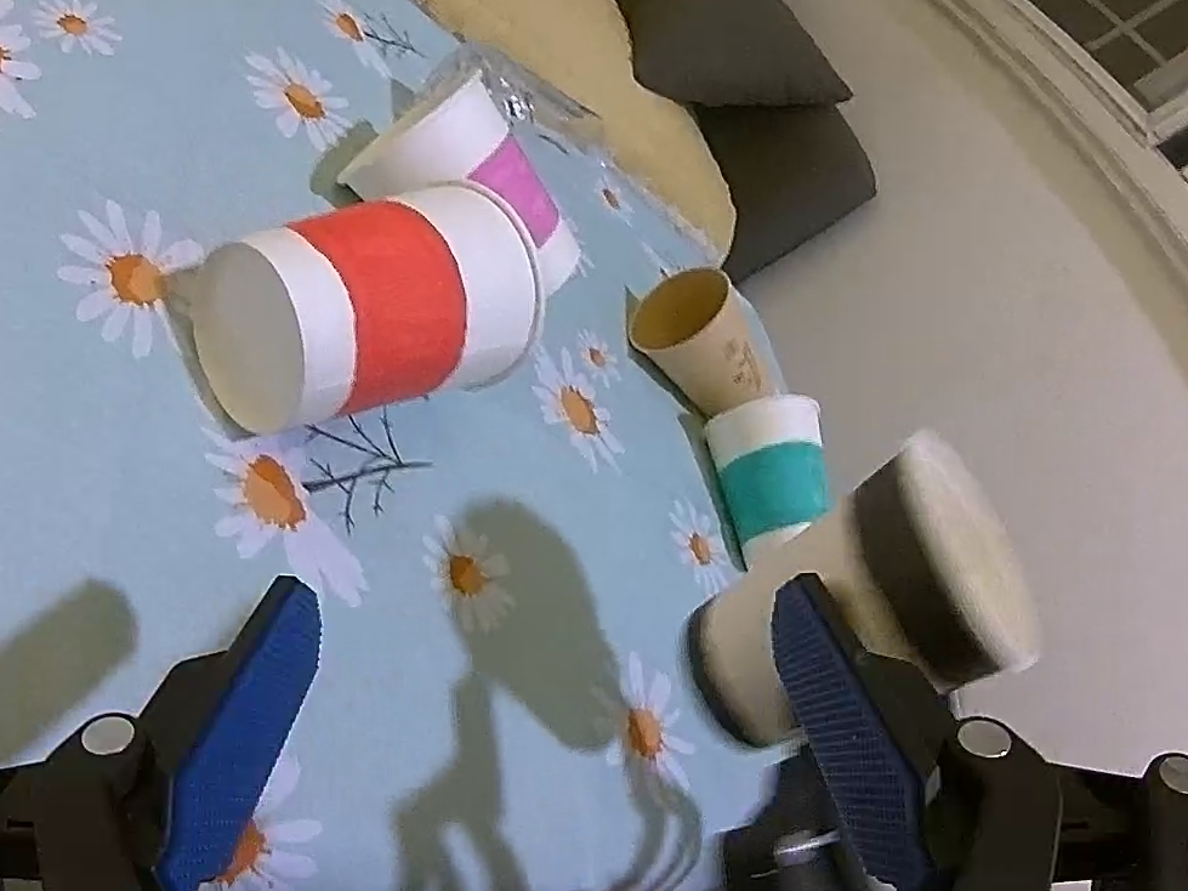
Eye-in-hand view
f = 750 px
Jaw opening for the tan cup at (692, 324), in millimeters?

Roughly 62 millimeters.

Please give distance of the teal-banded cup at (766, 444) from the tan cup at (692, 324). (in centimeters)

Roughly 9.0 centimeters.

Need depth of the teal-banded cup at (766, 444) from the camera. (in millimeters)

Roughly 417 millimeters.

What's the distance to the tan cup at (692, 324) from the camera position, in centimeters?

Roughly 45.8 centimeters.

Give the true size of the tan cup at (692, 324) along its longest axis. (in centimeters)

Roughly 9.1 centimeters.

